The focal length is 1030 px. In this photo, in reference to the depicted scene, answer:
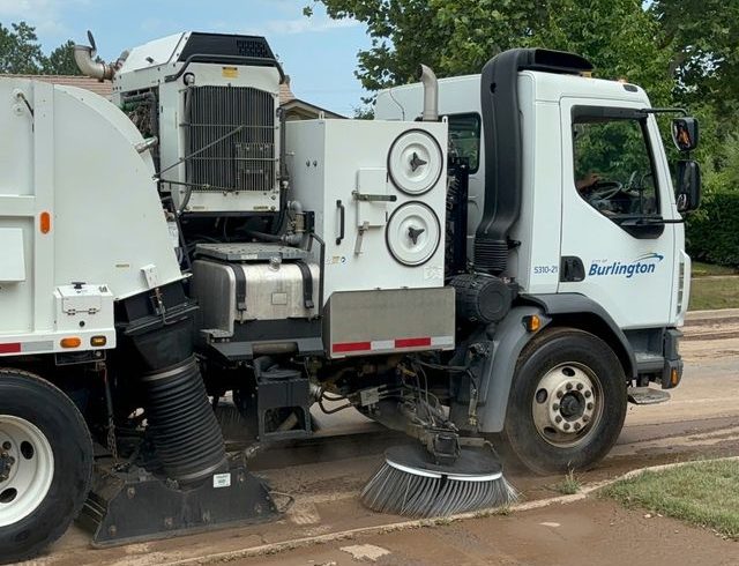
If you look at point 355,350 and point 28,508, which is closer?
point 28,508

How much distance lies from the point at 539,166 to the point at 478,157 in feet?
1.74

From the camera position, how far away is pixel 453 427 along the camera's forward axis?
6391mm

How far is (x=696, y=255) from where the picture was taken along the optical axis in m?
25.4

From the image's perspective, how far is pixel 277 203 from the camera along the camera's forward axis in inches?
244

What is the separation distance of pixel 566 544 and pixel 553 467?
1.52m

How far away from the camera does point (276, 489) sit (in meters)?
6.66

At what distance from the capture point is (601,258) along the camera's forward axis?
7.12 meters

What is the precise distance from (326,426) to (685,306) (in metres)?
2.95

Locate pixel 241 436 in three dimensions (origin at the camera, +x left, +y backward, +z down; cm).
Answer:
(84, -677, 100)

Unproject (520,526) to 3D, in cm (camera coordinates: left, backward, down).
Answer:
(-84, -574, 135)

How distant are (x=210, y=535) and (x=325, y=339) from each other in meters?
1.29

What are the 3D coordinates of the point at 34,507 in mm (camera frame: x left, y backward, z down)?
(1680, -5160, 1125)

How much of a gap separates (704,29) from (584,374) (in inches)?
740

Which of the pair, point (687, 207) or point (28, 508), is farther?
point (687, 207)

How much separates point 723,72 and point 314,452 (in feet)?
67.1

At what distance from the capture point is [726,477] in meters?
6.45

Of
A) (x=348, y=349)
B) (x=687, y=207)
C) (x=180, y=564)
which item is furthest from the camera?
(x=687, y=207)

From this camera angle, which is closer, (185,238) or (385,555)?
(385,555)

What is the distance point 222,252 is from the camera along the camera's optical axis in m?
5.89

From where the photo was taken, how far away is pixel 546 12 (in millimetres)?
15047

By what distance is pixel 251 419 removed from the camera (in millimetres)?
6316

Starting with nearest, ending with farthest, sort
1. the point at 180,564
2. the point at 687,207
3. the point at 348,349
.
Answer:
the point at 180,564 → the point at 348,349 → the point at 687,207
